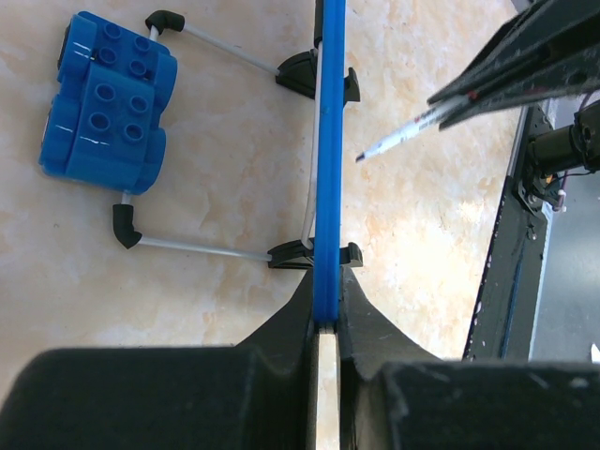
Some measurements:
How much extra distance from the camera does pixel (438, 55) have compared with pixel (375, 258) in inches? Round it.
Roughly 5 inches farther from the camera.
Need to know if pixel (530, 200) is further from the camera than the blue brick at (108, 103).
Yep.
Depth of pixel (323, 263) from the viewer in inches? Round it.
Somewhere near 4 inches.
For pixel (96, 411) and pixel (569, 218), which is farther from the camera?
Pixel (569, 218) is further.
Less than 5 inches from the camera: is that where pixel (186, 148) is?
Nope.
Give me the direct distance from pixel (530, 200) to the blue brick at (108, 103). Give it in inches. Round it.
Roughly 22 inches in a straight line.
